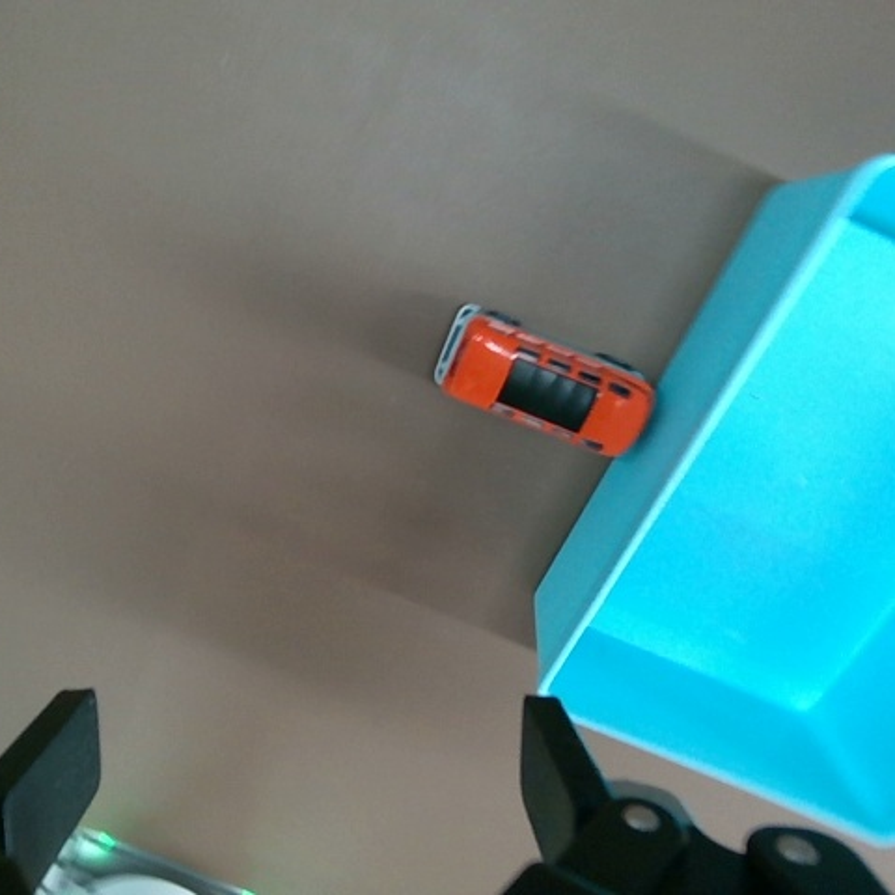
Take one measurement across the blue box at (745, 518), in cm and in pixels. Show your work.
Physical size ≈ 31.8 cm
Edges: (745, 235), (745, 787)
Size in pixels = 787 − 235 = 552 px
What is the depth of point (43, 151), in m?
0.412
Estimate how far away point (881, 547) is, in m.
0.468
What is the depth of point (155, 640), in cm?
51.7
